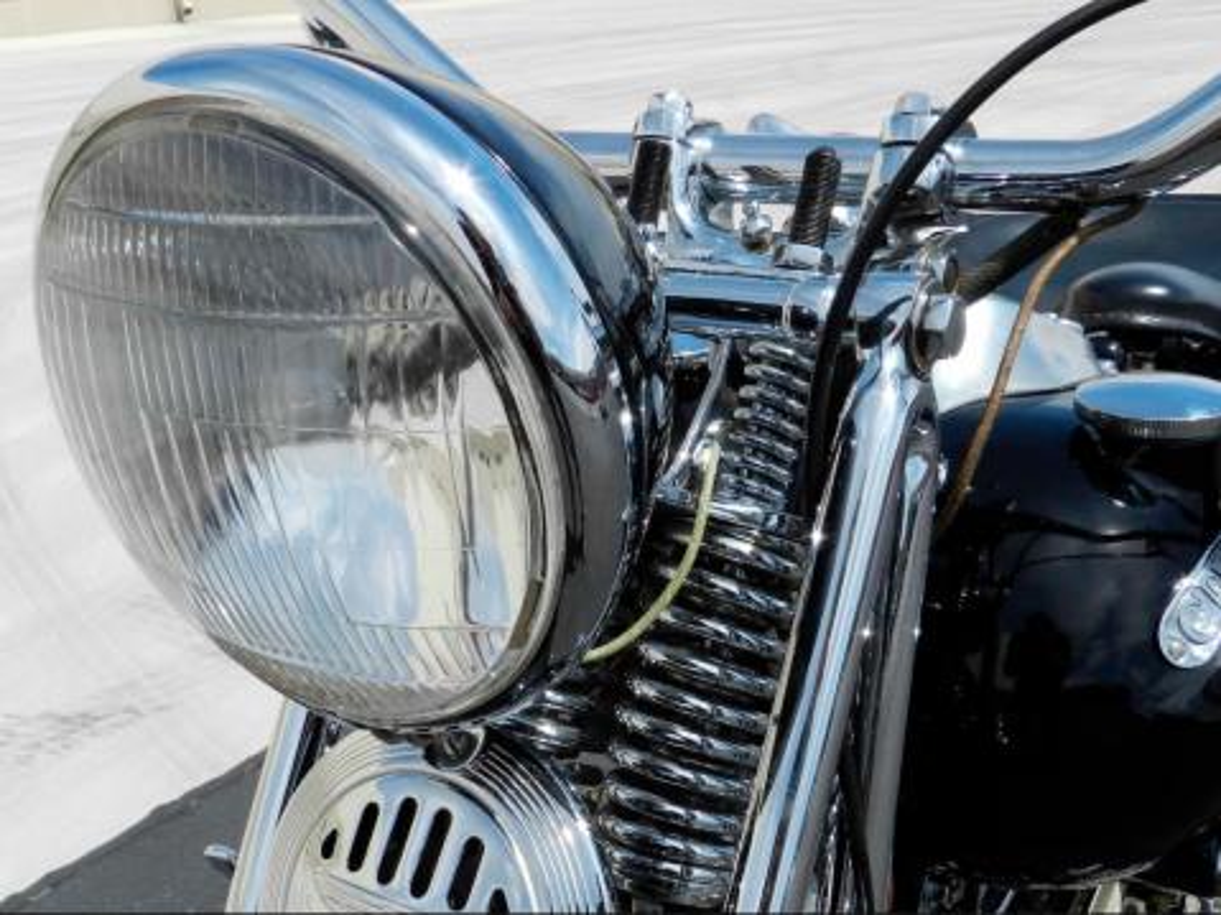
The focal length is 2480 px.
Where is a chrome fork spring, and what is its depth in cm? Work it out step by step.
Position in the image: (768, 426)
Edge pixels: (753, 503), (786, 342)
Size in the image = √((786 − 753)² + (503 − 342)²) = 164 px
Physical size ≈ 5.8 cm
Distance = focal length × physical size / size in the image = 2480 × 5.8 / 164 = 87.7 cm
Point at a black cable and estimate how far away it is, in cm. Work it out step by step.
Position in the image: (1018, 256)
Edge pixels: (959, 294), (1079, 210)
Size in the image = √((1079 − 959)² + (294 − 210)²) = 146 px
Physical size ≈ 5.2 cm
Distance = focal length × physical size / size in the image = 2480 × 5.2 / 146 = 88.3 cm
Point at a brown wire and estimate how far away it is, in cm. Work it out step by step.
Position in the image: (1010, 363)
Edge pixels: (934, 536), (1125, 207)
Size in the image = √((1125 − 934)² + (536 − 207)²) = 380 px
Physical size ≈ 13.7 cm
Distance = focal length × physical size / size in the image = 2480 × 13.7 / 380 = 89.4 cm
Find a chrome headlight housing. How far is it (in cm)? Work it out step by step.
Position in the image: (353, 375)
Edge pixels: (149, 70), (556, 666)
Size in the image = √((556 − 149)² + (666 − 70)²) = 722 px
Physical size ≈ 20.5 cm
Distance = focal length × physical size / size in the image = 2480 × 20.5 / 722 = 70.4 cm
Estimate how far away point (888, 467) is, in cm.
76.0
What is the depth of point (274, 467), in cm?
72.3
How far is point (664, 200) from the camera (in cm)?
92.0
